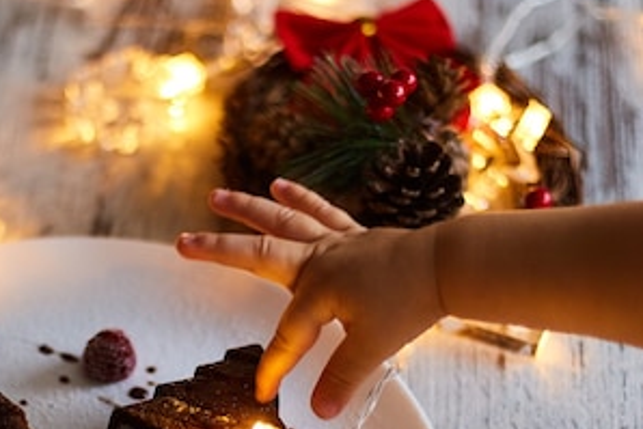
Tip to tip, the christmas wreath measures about 14.0 cm.
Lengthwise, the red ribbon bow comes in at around 7.1 cm.
